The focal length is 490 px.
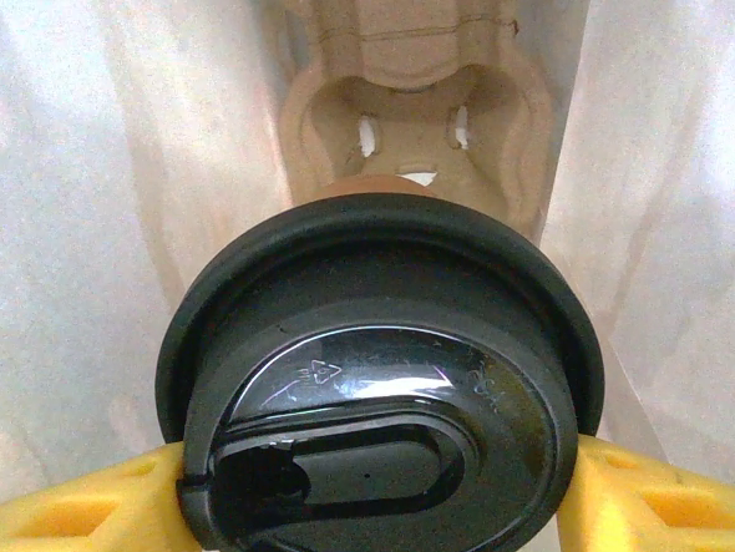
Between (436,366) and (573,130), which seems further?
(573,130)

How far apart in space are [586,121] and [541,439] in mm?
201

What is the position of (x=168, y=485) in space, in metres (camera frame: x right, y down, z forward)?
(-0.032, 0.034, 0.078)

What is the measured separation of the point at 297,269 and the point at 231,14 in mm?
191

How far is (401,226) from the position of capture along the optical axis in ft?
0.259

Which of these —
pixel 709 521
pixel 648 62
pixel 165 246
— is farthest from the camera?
pixel 165 246

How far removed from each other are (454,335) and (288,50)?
19.9cm

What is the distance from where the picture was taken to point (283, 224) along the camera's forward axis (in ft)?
0.261

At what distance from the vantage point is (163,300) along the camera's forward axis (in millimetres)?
315

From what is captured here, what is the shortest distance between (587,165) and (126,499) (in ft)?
0.803

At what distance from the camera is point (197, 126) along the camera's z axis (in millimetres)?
252

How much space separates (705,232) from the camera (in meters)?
0.259

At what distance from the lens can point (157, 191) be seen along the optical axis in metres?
0.273

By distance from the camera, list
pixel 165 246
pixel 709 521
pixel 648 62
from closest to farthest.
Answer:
pixel 709 521, pixel 648 62, pixel 165 246

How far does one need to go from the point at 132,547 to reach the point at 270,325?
36 millimetres

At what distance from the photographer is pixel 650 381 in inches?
12.48

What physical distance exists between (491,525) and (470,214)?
0.055m

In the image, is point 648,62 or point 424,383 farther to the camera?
point 648,62

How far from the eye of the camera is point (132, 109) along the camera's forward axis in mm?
250

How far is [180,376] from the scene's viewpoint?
0.091 meters

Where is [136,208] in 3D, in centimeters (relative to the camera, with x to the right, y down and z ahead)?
(-13.3, -3.9, 28.1)

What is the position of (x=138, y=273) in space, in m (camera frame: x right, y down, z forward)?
(-0.143, -0.001, 0.305)

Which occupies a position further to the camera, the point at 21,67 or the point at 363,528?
the point at 21,67
